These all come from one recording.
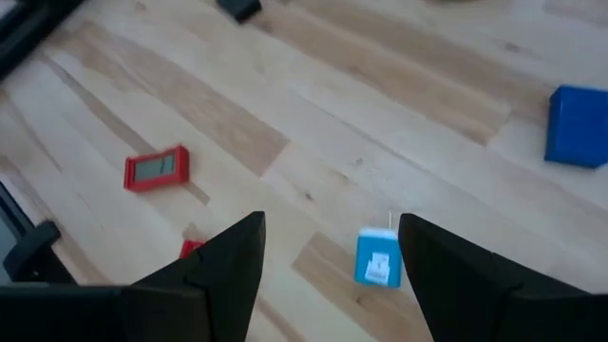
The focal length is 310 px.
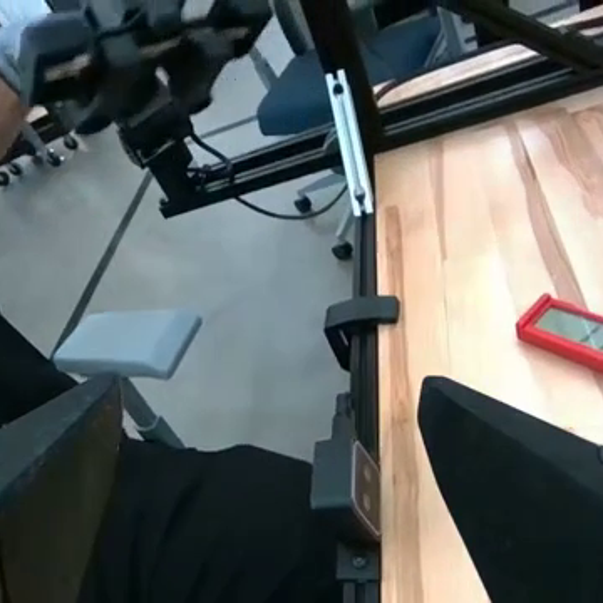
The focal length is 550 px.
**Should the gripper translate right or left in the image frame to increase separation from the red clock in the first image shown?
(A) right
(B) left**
A

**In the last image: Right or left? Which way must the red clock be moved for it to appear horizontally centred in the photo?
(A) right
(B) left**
B

